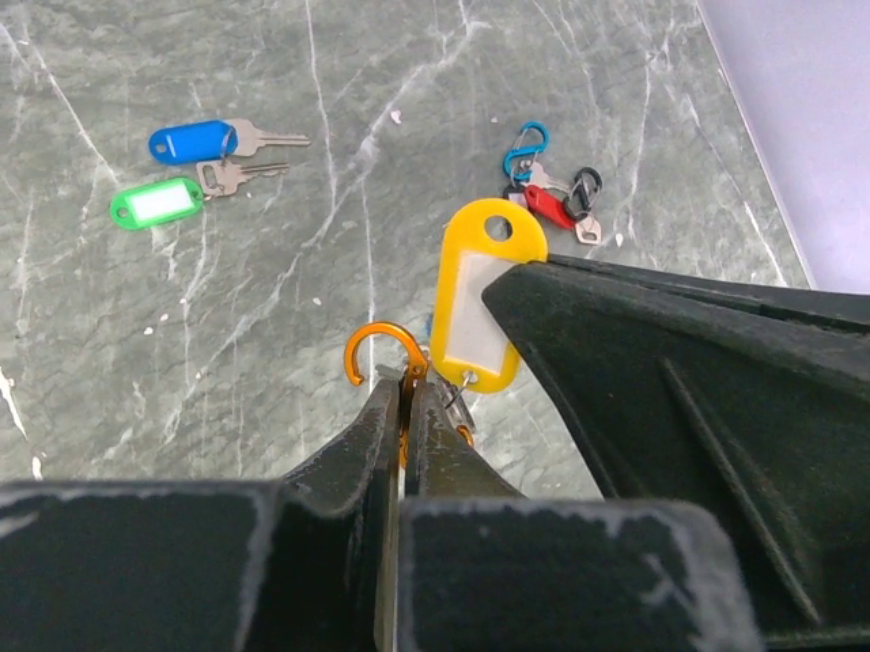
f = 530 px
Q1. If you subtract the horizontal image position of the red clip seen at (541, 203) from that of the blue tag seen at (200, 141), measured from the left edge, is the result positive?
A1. no

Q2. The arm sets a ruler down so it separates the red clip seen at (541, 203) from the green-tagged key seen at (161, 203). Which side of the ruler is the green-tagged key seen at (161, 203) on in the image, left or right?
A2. left

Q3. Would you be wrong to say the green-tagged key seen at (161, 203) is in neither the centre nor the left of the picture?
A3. yes

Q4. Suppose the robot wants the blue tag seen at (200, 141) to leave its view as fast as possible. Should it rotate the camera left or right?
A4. right

